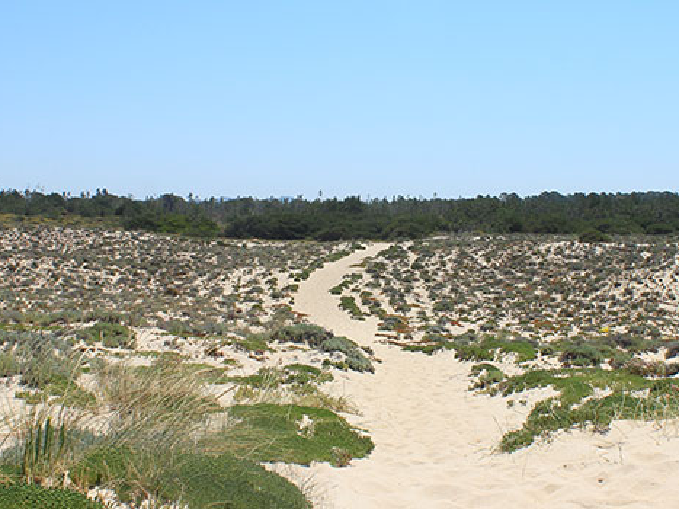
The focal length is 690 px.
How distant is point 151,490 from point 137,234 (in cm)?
4841

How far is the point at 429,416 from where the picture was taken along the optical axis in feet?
32.9

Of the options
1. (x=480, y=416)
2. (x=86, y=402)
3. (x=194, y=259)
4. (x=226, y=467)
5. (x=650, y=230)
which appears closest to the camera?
(x=226, y=467)

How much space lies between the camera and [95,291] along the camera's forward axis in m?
31.1

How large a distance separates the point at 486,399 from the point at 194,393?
231 inches

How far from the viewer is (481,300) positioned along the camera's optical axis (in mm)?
30931

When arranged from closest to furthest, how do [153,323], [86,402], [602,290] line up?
[86,402], [153,323], [602,290]

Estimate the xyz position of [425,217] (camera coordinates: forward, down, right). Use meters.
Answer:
(61.47, -3.30, 7.69)

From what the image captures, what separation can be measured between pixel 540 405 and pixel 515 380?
2.67 meters

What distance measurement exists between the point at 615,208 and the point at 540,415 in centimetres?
6816

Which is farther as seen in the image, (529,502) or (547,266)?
(547,266)

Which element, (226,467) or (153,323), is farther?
(153,323)

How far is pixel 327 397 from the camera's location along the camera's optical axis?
33.1 ft

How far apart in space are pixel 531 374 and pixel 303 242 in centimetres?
4305

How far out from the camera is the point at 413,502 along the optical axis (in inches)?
221

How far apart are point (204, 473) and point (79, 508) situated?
3.53 ft

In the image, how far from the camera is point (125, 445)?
5210 millimetres

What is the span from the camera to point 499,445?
24.2ft

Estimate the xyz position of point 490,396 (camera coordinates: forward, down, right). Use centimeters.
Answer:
(1136, 235, 251)

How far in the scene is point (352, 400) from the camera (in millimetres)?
10976

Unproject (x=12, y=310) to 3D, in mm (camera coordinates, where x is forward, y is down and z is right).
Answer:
(21283, 1652, -9597)

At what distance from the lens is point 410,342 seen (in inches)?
830
